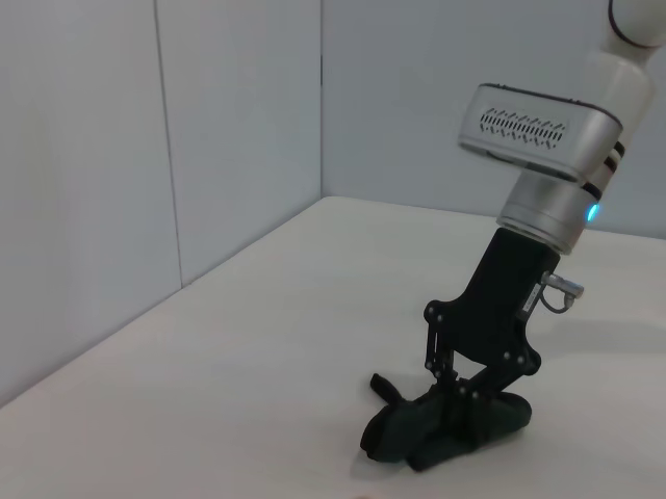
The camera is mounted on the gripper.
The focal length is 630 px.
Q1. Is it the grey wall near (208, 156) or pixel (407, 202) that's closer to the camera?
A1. grey wall near (208, 156)

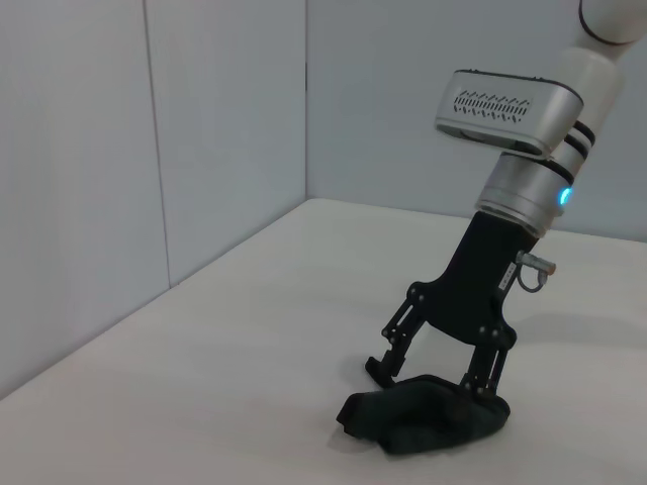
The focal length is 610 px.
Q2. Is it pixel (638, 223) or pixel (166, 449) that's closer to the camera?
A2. pixel (166, 449)

